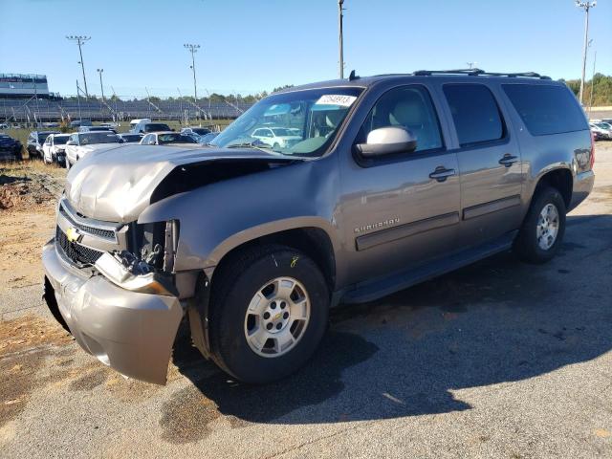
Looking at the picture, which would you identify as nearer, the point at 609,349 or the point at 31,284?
the point at 609,349

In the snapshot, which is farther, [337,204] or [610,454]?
[337,204]

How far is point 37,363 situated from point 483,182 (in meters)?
3.88

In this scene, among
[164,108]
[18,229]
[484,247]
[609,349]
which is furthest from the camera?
[164,108]

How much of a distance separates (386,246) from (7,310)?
143 inches

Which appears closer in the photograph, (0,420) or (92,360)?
(0,420)

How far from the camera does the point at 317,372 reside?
325 cm

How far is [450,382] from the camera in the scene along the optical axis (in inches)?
121

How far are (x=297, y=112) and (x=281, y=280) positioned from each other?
1.59 m

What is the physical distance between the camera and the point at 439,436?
8.38 ft

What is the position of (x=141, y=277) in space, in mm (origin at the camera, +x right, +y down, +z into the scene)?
(-855, 250, 2502)

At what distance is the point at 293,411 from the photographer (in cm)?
284

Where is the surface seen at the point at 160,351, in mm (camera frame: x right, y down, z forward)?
(-765, 640, 2533)

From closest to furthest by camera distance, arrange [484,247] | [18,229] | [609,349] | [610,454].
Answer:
[610,454], [609,349], [484,247], [18,229]

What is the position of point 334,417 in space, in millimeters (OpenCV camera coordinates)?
(162, 1078, 2768)

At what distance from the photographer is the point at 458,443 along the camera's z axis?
250cm

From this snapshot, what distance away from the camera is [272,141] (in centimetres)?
379

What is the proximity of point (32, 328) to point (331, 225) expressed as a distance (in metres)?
2.83

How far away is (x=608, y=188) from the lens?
10.8m

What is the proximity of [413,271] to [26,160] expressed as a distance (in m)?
29.3

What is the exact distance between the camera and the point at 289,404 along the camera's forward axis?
291cm

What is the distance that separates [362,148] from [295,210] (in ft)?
2.35

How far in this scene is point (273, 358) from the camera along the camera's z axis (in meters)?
3.06
